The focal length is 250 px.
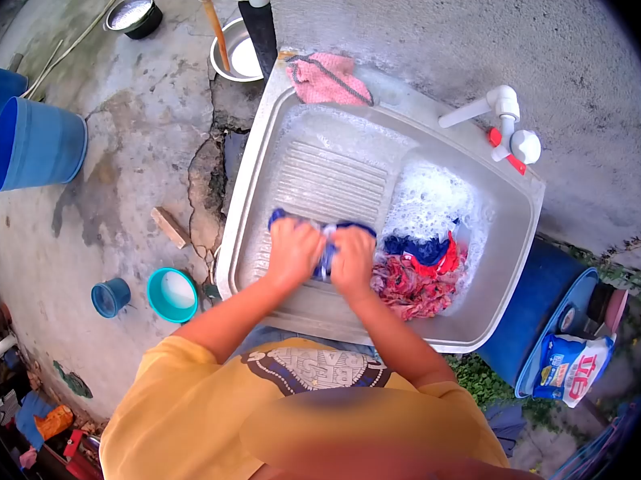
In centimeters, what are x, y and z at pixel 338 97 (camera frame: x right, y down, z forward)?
(3.7, -25.7, 39.5)

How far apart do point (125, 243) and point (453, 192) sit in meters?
1.734

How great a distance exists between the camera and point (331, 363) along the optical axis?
0.979 ft

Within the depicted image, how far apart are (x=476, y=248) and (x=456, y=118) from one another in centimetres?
47.2

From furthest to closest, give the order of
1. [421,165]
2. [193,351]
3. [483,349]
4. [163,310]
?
[163,310]
[483,349]
[421,165]
[193,351]

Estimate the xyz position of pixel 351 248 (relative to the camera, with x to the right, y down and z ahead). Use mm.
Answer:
(56, 16, 444)

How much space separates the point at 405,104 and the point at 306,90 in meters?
0.197

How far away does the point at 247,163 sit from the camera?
419 mm

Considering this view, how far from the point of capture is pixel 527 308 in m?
0.535

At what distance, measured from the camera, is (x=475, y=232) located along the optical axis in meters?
0.685

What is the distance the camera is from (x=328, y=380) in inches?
10.74

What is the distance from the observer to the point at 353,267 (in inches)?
17.52

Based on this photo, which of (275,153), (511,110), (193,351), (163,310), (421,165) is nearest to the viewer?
(511,110)

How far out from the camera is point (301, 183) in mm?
500

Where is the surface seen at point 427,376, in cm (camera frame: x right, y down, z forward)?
(18.2, 22.7, 34.1)

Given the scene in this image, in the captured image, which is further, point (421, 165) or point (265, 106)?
point (421, 165)

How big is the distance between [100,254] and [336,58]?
5.693 feet

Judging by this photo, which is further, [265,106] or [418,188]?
[418,188]

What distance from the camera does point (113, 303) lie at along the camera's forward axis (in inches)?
40.98

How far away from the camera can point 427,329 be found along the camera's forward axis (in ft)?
2.321

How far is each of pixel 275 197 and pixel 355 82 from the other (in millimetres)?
276

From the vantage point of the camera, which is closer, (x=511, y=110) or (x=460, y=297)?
(x=511, y=110)

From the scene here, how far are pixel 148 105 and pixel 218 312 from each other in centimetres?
142.8
